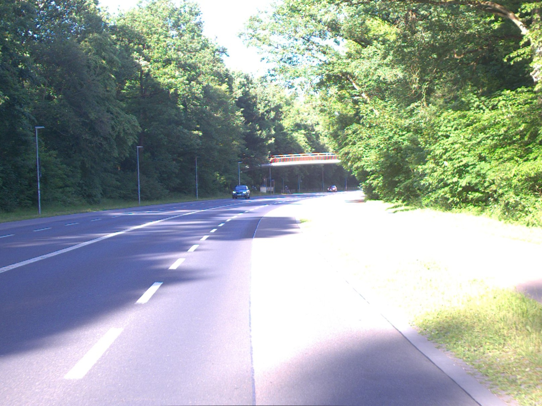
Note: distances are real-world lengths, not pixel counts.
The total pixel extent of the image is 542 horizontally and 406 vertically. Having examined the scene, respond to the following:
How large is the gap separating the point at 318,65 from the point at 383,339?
209ft

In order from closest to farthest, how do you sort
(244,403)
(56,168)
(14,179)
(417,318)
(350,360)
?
(244,403), (350,360), (417,318), (14,179), (56,168)

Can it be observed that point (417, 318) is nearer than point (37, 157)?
Yes

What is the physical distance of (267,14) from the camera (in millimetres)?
78573

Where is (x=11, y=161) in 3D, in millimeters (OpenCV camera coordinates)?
(-15739, -2525, 70216)

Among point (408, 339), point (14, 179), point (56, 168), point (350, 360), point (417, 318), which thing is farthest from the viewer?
point (56, 168)

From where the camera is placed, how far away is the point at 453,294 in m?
15.9

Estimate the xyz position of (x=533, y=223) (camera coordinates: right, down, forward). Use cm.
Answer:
(827, 63, 3680)

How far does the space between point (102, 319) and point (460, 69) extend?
36689 mm

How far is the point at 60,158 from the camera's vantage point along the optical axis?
7745 centimetres

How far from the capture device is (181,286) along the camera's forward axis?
17.8 meters

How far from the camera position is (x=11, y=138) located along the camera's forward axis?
7167 cm

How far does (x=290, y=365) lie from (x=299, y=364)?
174mm

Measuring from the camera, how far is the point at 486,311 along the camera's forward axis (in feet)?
44.4

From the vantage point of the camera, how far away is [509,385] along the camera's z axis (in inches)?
358

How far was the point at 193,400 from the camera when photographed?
27.5 feet

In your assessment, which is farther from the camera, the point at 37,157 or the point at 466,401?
the point at 37,157

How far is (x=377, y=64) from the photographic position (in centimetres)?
6901

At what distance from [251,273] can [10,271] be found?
4.28 meters

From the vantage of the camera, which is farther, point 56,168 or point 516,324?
point 56,168

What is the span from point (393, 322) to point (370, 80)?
210ft

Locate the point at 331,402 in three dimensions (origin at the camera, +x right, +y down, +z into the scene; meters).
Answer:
(0.43, 1.42, 8.32)

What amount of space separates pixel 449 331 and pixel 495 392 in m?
3.55
